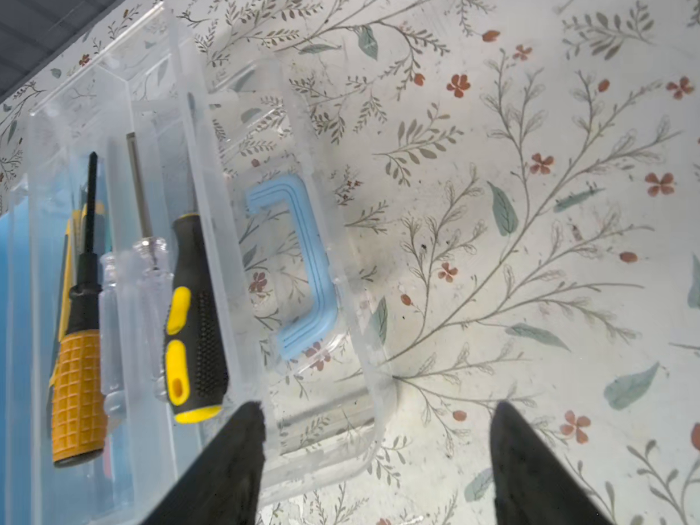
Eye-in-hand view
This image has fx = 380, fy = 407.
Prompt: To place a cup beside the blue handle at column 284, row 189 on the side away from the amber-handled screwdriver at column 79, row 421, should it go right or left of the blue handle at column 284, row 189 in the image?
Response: right

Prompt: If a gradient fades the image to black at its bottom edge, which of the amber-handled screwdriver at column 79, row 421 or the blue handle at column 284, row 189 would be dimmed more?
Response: the amber-handled screwdriver

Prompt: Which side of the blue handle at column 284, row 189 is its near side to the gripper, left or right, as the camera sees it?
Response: right

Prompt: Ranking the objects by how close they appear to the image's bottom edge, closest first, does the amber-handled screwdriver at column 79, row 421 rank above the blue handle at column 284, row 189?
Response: yes

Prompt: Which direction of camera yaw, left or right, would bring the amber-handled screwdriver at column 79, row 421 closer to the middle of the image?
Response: left

